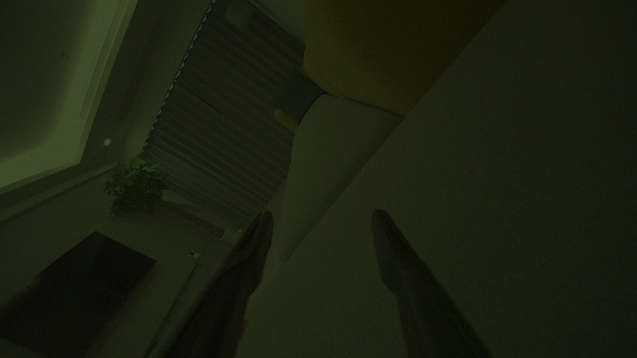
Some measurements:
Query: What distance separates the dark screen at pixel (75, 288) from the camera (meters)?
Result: 2.08m
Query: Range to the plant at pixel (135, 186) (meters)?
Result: 3.11m
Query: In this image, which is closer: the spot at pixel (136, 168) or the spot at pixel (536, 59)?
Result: The spot at pixel (536, 59)
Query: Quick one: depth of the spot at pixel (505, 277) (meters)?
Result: 0.16m
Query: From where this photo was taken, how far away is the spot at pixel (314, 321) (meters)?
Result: 0.30m
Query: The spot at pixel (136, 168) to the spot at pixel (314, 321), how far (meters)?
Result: 3.83m
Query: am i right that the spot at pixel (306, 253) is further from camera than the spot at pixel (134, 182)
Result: No
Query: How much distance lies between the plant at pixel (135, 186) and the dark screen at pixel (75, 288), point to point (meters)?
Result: 1.42m
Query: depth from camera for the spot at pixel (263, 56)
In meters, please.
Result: 3.36m
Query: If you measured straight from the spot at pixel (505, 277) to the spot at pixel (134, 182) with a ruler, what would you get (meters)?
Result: 3.85m
